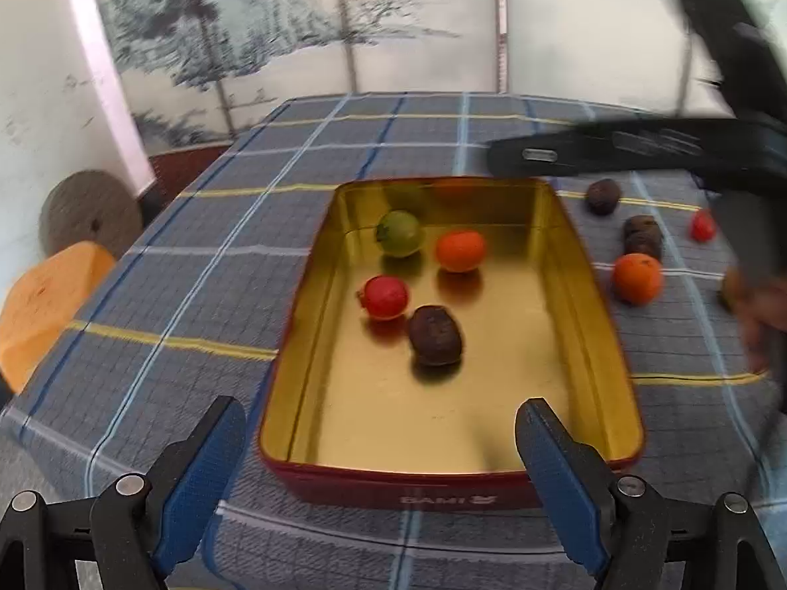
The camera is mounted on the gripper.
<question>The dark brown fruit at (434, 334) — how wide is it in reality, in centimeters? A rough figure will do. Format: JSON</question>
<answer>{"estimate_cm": 3}</answer>
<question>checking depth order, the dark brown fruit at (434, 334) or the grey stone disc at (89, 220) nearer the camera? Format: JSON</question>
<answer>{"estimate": "dark brown fruit"}</answer>
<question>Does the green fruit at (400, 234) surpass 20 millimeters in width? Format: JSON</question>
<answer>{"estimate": true}</answer>
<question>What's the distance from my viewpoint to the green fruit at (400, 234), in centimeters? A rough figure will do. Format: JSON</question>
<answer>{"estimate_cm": 30}</answer>
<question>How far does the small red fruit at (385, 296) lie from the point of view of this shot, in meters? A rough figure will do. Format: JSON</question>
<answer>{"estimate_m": 0.26}</answer>
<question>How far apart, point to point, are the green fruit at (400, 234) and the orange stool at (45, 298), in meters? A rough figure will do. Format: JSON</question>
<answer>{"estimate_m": 0.76}</answer>
